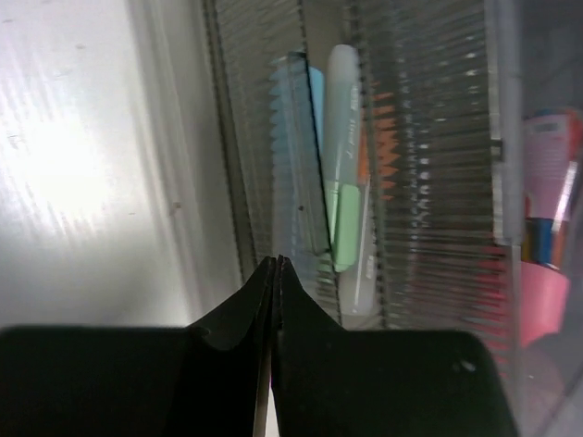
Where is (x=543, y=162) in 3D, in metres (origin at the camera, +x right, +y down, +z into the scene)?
(0.133, -0.030, 0.190)

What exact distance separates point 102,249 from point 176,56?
0.368 feet

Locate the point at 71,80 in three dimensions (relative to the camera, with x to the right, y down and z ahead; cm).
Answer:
(-10.2, -6.4, 16.8)

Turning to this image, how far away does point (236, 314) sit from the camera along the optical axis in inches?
3.42

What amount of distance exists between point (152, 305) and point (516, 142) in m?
0.181

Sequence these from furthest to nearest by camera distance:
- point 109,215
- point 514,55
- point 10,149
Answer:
point 109,215 → point 10,149 → point 514,55

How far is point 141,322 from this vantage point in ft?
0.628

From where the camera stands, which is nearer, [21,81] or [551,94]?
[21,81]

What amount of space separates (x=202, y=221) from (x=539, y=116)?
200mm

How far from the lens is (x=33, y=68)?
158mm

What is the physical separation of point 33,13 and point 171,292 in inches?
5.71

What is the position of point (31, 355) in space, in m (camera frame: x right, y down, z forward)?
(-0.023, 0.012, 0.032)

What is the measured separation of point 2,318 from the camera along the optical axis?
15.2 centimetres

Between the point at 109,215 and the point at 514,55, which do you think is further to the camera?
the point at 109,215

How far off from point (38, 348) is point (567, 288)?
22.0cm

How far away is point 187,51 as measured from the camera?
205mm

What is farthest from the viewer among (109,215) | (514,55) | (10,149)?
(109,215)

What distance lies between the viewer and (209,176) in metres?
0.217

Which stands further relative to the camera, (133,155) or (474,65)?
(133,155)

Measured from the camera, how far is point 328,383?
0.031 meters

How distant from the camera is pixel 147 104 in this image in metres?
0.192

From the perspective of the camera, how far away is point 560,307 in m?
0.174

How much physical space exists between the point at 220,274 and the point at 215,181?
2.24 inches
